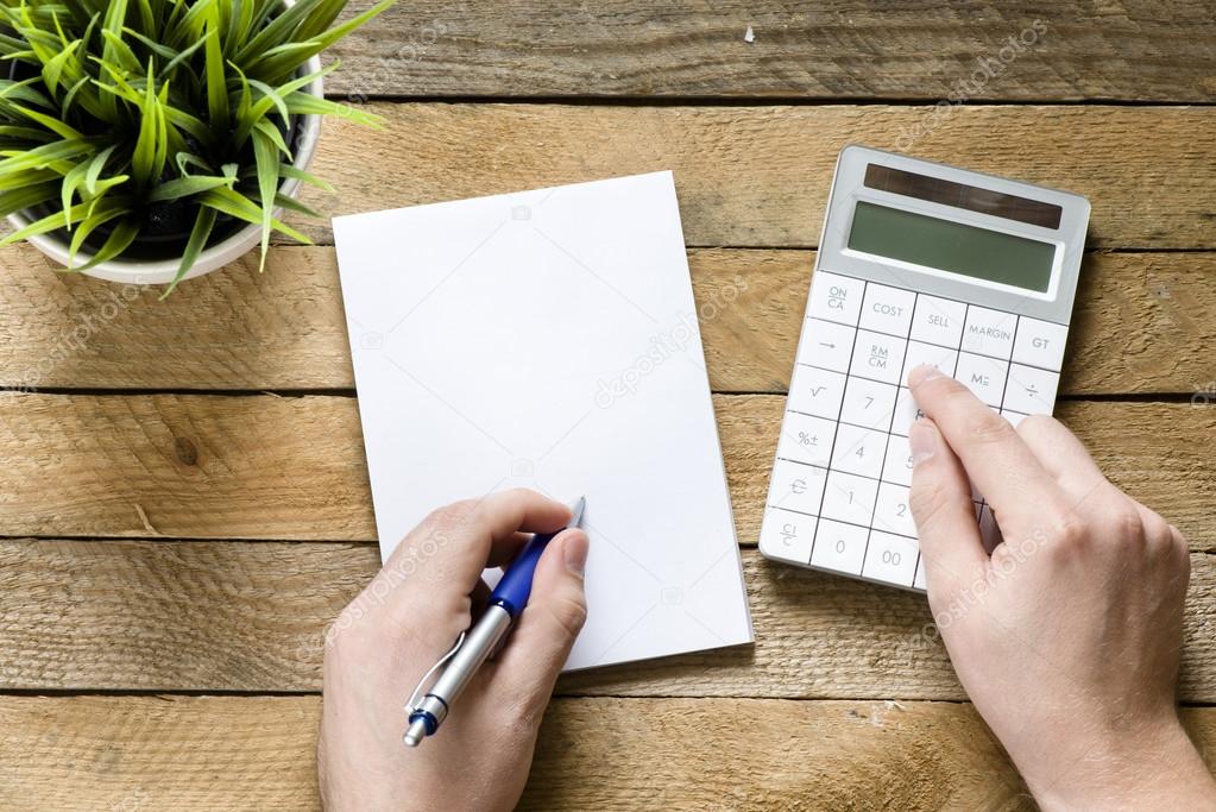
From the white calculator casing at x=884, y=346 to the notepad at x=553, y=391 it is 0.15 metres.
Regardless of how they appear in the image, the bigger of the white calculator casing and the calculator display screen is the white calculator casing.
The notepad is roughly 0.17 metres across.
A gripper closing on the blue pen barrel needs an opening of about 0.01 metres.
